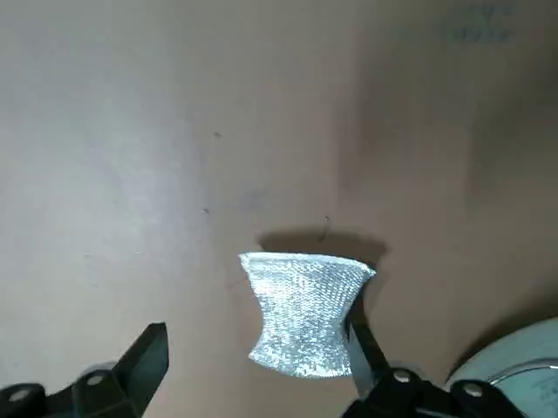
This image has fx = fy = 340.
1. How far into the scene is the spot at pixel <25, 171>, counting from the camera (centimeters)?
about 26 cm
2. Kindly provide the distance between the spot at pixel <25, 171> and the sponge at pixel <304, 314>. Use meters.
about 0.24 m
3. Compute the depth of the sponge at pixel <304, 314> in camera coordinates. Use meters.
about 0.27 m
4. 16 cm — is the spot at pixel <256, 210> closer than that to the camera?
nope
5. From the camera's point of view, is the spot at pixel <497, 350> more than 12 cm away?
yep
